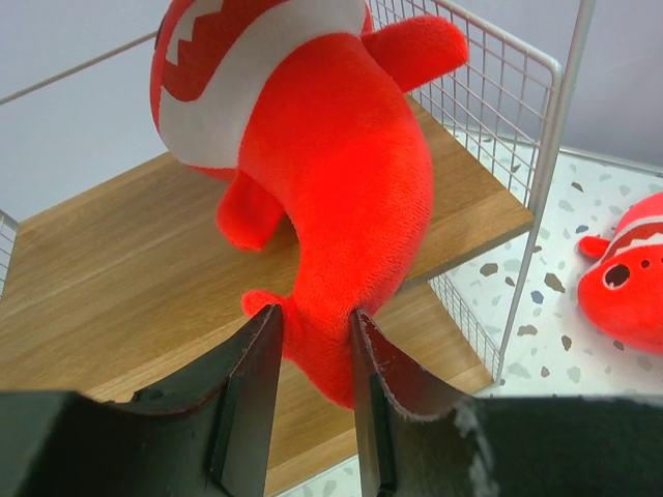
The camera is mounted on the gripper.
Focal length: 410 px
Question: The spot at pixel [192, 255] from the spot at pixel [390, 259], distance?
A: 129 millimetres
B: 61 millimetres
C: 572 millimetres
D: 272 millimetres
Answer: A: 129 millimetres

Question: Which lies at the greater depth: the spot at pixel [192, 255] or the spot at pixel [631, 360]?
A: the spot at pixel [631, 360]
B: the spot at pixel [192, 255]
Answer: A: the spot at pixel [631, 360]

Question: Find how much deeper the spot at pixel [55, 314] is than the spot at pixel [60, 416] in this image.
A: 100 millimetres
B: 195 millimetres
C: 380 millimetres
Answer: B: 195 millimetres

